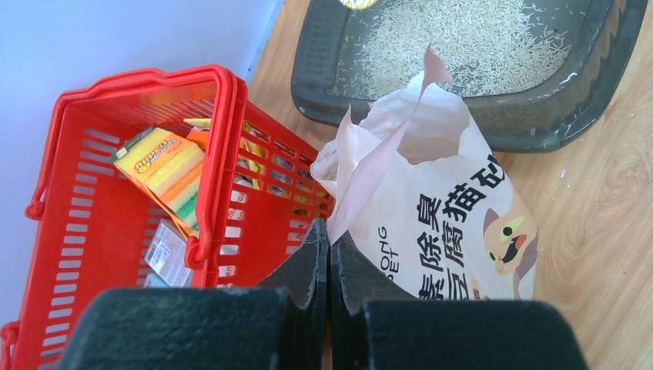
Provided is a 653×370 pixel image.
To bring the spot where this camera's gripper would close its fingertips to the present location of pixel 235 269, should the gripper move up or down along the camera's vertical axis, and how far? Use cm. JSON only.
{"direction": "down", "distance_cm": 5.4}

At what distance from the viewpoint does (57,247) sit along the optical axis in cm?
41.4

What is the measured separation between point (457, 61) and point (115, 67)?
1.497ft

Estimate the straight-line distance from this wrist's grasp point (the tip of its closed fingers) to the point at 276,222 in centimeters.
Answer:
20.3

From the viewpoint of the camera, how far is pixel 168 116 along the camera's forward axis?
0.39 m

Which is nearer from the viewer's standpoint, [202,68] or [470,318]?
[470,318]

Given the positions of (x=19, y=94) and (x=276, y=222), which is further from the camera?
(x=19, y=94)

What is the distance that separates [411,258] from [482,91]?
292 mm

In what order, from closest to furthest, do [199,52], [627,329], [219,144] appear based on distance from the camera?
[219,144]
[627,329]
[199,52]

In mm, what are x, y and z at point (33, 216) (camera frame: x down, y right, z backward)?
(34, -361, -398)

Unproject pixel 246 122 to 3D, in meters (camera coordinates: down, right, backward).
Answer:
(-0.058, -0.076, -0.294)

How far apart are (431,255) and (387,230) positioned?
4.0 centimetres

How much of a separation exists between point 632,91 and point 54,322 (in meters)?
0.70

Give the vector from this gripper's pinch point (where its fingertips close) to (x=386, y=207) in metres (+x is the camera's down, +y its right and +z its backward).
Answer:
(-0.008, 0.028, -0.016)

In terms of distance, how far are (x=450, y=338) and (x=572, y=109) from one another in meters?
0.32

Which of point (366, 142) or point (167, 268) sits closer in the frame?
point (366, 142)

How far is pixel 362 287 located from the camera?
8.1 centimetres

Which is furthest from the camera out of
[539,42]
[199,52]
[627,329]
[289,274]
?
[199,52]

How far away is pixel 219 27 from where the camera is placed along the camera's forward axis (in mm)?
545

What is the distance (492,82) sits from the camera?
38.0 centimetres

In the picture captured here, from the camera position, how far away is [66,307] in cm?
42.4

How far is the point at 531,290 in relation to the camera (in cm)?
27.2

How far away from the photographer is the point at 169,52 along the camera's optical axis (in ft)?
1.65

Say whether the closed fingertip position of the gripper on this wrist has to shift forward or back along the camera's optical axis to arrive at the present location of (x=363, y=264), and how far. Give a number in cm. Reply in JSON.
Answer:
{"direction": "back", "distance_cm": 5.2}

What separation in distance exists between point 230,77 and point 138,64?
0.31m

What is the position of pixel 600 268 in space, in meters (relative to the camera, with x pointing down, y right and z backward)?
(0.076, 0.255, -0.313)

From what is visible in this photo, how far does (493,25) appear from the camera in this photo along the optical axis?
386 millimetres
